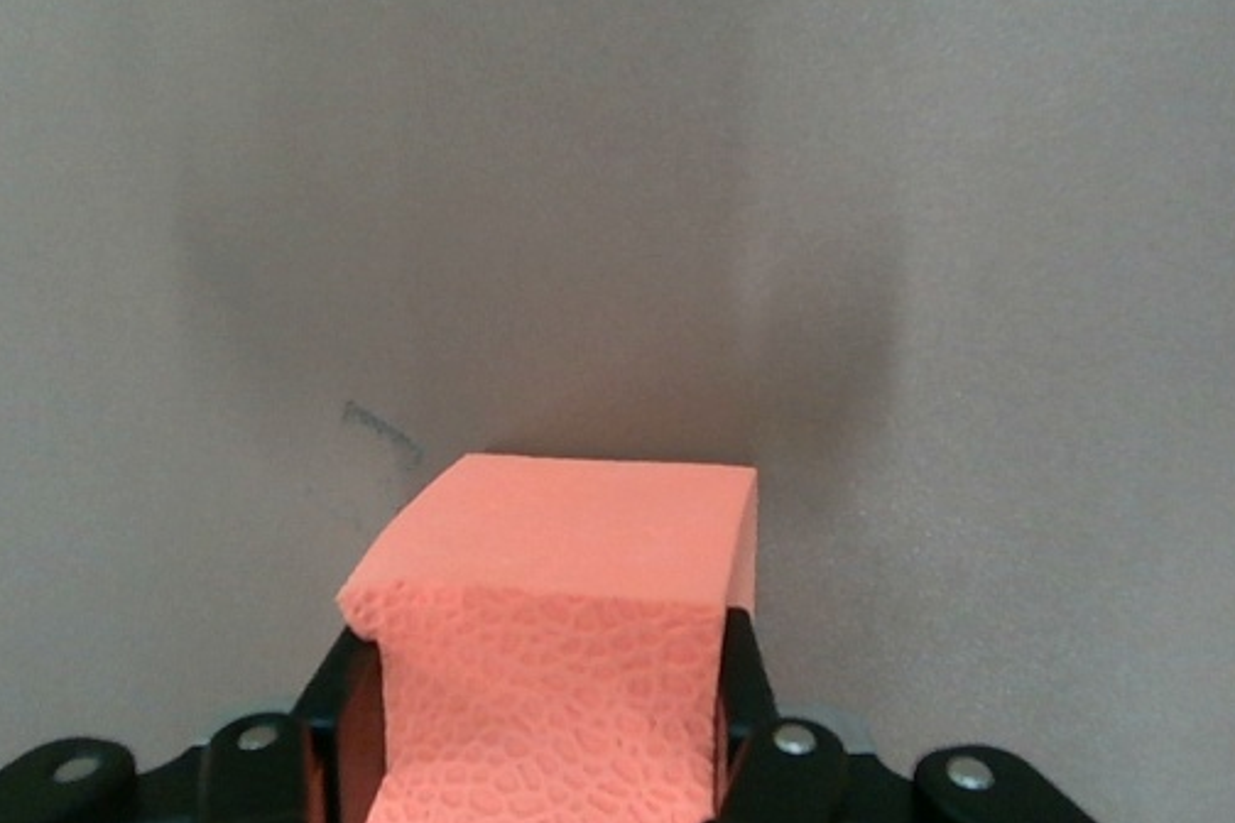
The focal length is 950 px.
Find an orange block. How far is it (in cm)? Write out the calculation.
Location: (540, 601)
Endpoints: (385, 682), (716, 682)
Size in pixels = 716 - 385 = 331 px
Physical size ~ 4.8 cm
Distance = focal length * physical size / size in pixels = 950 * 4.8 / 331 = 13.8 cm
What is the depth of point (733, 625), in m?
0.149
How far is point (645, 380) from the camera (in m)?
0.190
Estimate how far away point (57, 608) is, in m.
0.216
